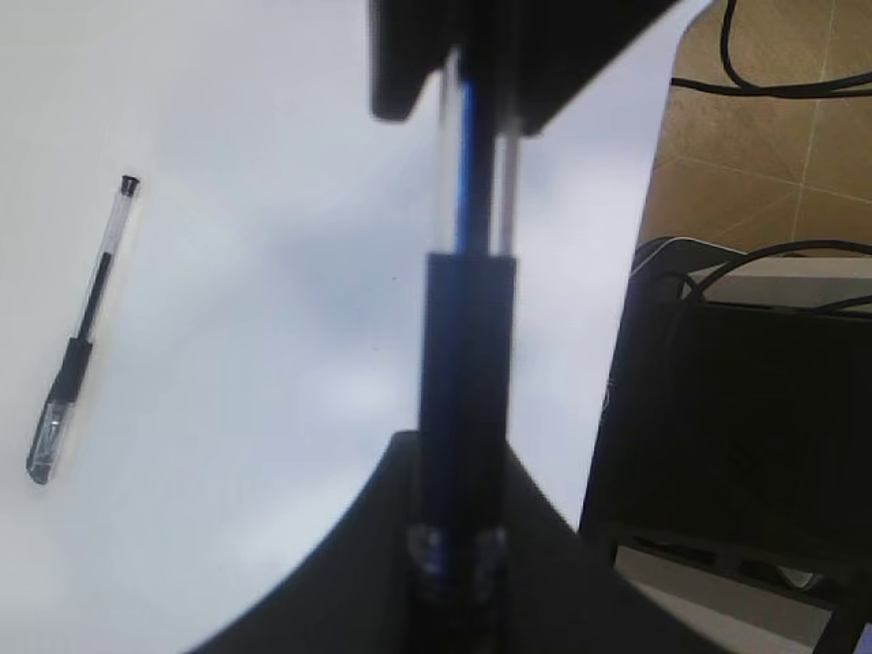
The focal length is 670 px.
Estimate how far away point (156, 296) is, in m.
0.328
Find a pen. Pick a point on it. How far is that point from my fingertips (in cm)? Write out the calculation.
Where the fingertips would meet: pixel (449, 481), depth ≈ 12.0 cm
Pen: pixel (61, 398), depth ≈ 31.5 cm
Ahead = object depth - fingertip depth = 31.5 - 12.0 = 19.5 cm
Right of the fingertips ≈ -17.7 cm
Down from the fingertips ≈ 1.2 cm
Distance = sqrt(ahead^2 + right^2 + down^2) = sqrt(19.5^2 + (-17.7)^2 + 1.2^2) = 26.4 cm
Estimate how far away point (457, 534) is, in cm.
8.9
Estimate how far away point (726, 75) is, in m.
1.133
